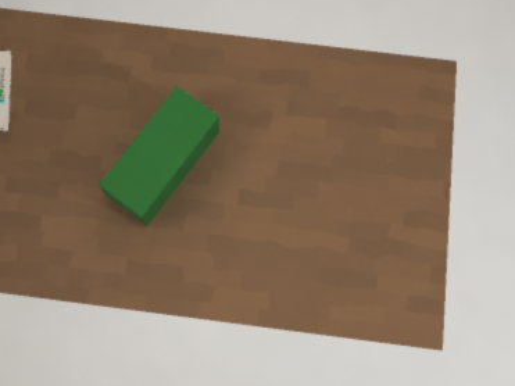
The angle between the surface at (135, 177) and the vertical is 90 deg.
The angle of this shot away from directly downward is 12 deg.
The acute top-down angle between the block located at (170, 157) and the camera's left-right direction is 54 deg.
